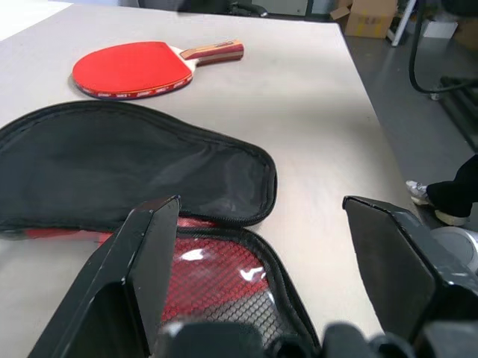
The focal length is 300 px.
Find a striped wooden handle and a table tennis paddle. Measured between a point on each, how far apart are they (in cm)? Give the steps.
Striped wooden handle: at (229, 50), depth ≈ 47.2 cm
Table tennis paddle: at (137, 70), depth ≈ 43.1 cm
Offset in the image plane ≈ 14.3 cm
Depth offset = 47.2 − 43.1 = 4.1 cm
Distance = √(offset in the image plane² + depth offset²) = √(14.3² + 4.1²) = 14.9 cm
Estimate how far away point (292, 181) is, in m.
0.28
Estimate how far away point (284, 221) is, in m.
0.25
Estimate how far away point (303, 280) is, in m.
0.21
